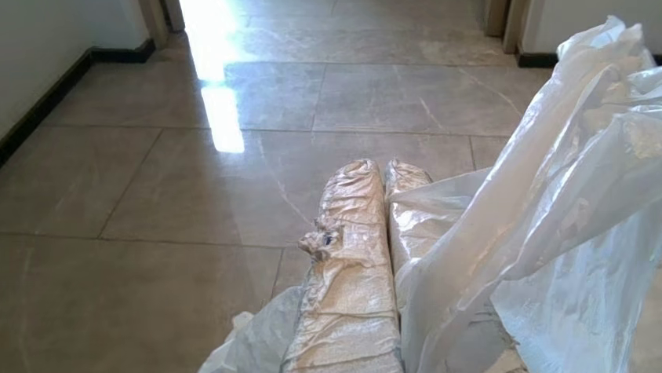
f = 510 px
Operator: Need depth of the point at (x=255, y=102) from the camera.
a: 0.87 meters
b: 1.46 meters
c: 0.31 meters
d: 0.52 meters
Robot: b
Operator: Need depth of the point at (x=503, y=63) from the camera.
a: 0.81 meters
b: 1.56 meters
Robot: b
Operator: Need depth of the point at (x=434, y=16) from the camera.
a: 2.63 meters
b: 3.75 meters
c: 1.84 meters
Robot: c
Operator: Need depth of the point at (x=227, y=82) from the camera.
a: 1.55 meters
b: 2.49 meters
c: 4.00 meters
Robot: a
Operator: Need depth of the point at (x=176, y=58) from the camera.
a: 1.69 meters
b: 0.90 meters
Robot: a
